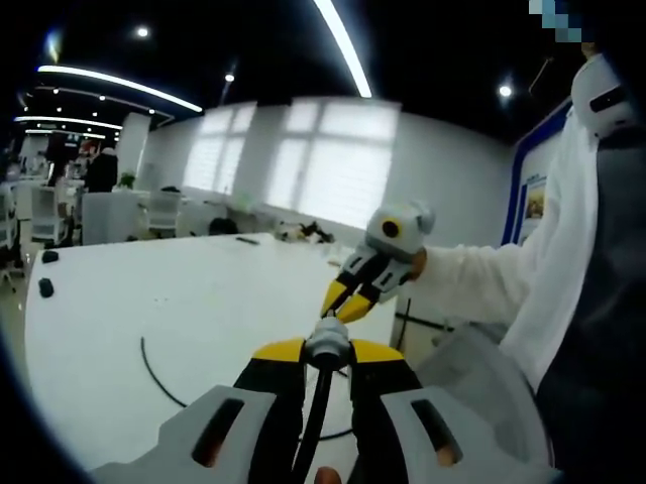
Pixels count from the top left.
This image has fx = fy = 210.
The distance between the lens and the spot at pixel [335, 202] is 266 cm.
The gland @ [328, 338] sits 10 cm from the camera.
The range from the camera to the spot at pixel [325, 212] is 272 cm.
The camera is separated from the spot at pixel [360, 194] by 255 cm.
